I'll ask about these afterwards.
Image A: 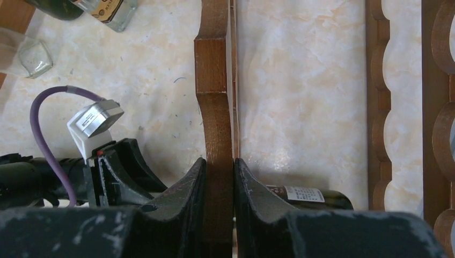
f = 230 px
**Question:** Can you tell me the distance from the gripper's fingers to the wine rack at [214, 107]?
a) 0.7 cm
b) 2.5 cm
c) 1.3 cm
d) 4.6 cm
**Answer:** d) 4.6 cm

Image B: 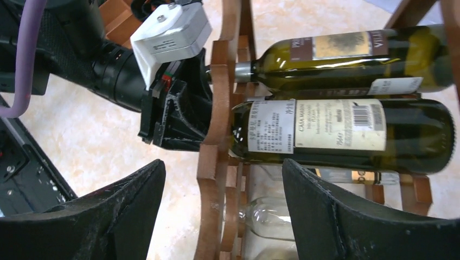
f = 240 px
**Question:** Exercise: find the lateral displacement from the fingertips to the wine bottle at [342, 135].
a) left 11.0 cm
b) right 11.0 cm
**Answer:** b) right 11.0 cm

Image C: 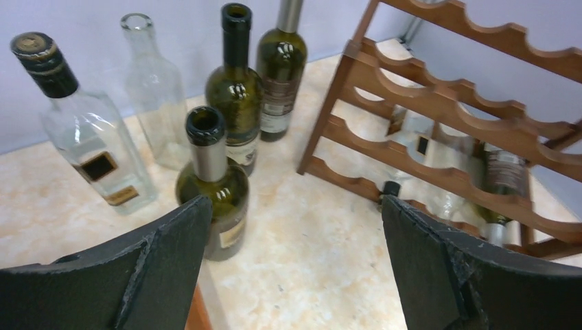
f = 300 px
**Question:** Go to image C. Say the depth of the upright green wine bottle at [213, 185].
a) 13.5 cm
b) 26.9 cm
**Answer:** b) 26.9 cm

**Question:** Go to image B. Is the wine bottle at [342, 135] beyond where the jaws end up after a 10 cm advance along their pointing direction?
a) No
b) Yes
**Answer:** a) No

